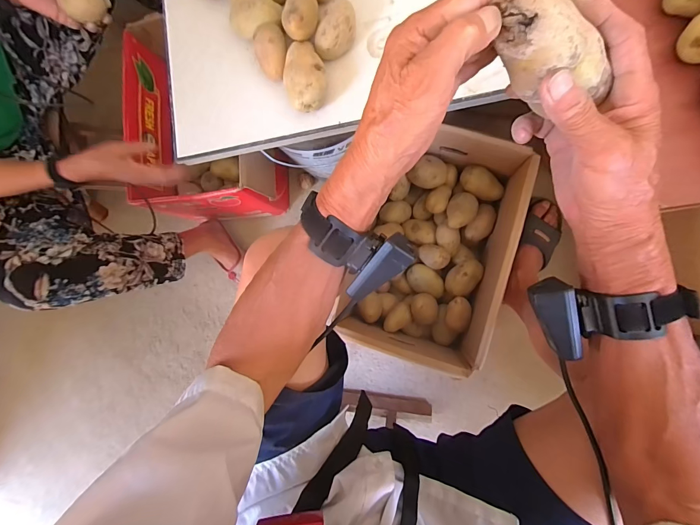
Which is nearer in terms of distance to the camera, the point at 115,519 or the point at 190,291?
the point at 115,519

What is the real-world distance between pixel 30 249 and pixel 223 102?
15.48 inches

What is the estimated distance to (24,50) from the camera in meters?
0.661

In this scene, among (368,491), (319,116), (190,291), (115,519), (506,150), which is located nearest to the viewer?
(115,519)

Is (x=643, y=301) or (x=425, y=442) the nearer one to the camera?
(x=643, y=301)

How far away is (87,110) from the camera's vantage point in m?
0.965

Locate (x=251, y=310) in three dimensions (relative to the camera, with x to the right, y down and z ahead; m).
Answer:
(-0.088, 0.043, 0.307)

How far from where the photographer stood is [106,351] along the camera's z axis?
1.031 meters

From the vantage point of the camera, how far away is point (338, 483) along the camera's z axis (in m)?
0.418

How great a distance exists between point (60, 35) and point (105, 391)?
2.876 ft

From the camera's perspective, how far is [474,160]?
0.690 m

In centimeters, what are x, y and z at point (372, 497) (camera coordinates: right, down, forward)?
(2.6, 26.7, 38.9)

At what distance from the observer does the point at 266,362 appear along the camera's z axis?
31.9 cm

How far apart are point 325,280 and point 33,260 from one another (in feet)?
1.779

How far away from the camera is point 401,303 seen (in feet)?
2.442

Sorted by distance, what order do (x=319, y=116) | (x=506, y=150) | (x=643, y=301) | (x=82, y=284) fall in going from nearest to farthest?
(x=643, y=301), (x=319, y=116), (x=82, y=284), (x=506, y=150)

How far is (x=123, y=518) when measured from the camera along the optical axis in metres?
0.217

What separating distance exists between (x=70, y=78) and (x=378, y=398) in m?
0.971

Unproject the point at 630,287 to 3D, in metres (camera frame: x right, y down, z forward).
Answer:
(0.214, 0.019, 0.262)

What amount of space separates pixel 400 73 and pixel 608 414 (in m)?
0.326

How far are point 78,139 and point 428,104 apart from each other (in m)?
1.057

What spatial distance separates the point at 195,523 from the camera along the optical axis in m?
0.216
